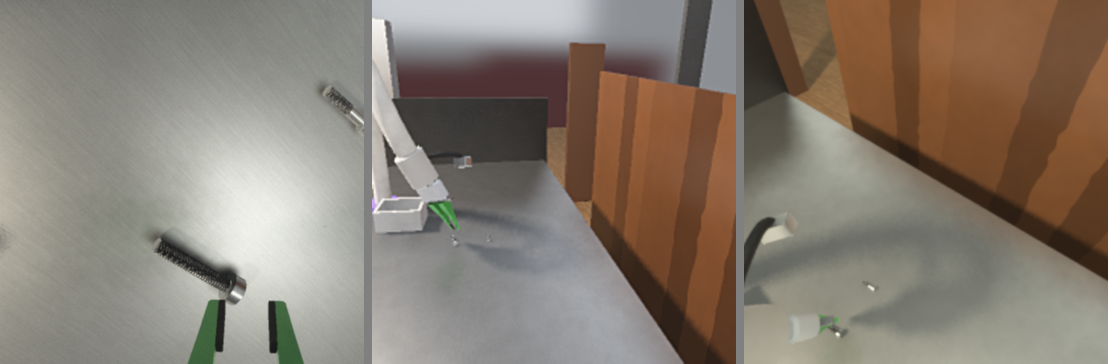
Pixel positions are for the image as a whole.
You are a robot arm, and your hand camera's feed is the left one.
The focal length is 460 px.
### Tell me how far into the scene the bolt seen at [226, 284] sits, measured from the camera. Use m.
0.176m

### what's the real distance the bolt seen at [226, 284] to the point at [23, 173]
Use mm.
83mm

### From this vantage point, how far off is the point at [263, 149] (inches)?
6.9in

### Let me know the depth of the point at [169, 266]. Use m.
0.180m

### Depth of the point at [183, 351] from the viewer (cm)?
19.0cm

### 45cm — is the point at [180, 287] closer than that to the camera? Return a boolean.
true

